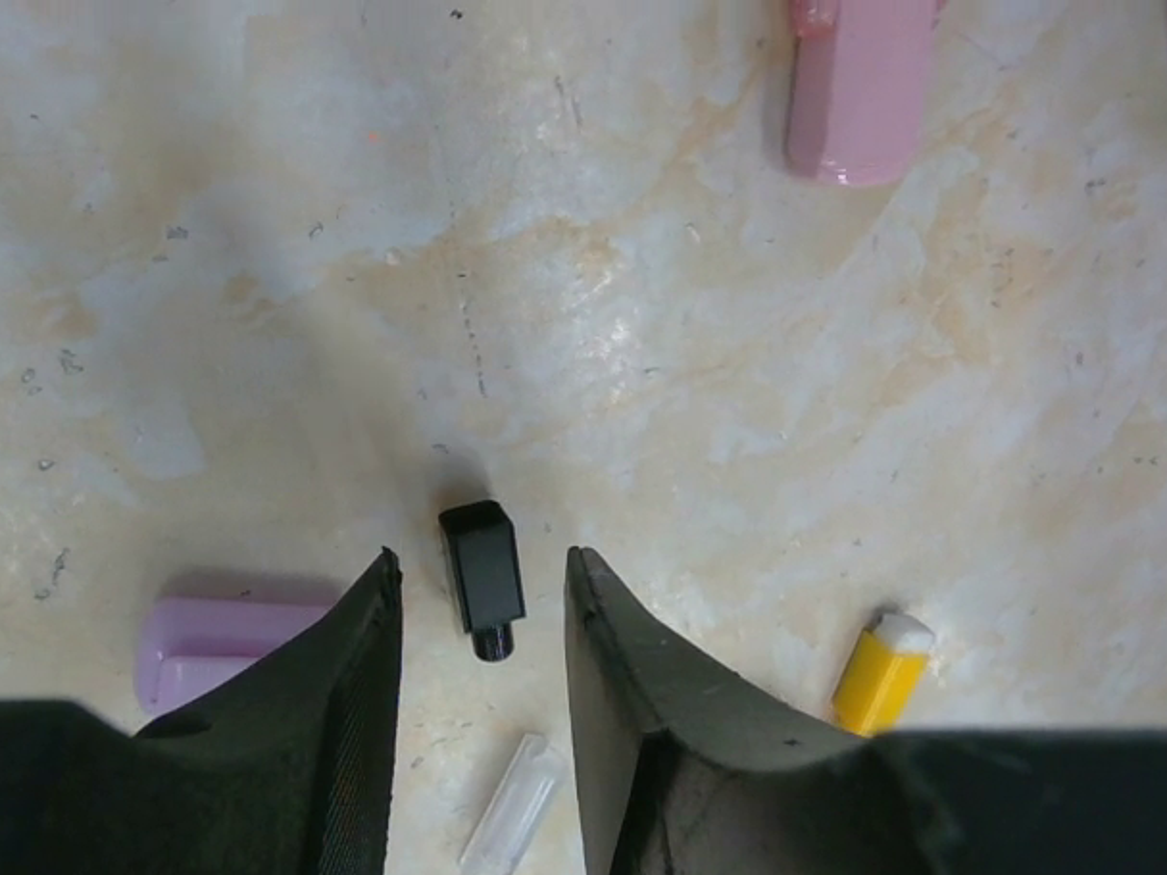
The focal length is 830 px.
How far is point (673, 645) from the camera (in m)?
0.103
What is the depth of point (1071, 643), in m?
0.241
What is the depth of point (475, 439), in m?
0.164
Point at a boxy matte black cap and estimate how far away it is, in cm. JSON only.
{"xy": [483, 574], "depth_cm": 16.3}
